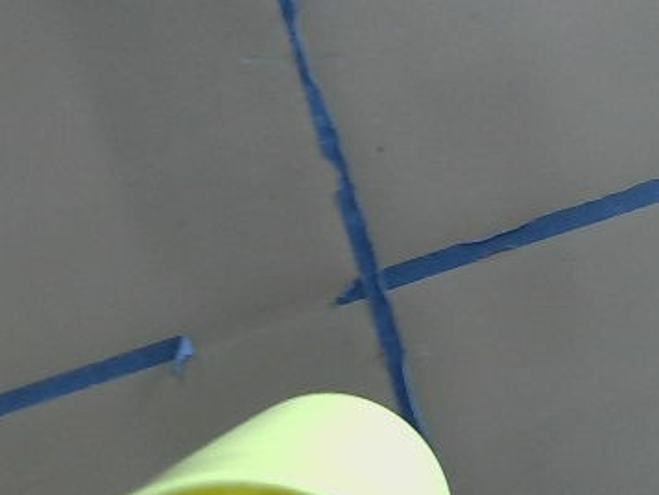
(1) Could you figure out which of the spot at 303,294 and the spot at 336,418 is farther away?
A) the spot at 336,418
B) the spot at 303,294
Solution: B
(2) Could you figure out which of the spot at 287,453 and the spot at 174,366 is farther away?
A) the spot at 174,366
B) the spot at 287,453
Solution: A
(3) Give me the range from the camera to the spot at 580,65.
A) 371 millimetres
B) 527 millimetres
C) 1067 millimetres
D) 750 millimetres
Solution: A
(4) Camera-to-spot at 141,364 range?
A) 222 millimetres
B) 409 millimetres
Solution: B
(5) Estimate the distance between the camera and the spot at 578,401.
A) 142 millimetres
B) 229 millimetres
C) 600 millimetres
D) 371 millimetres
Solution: D
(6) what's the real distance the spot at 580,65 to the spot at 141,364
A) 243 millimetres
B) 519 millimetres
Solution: A
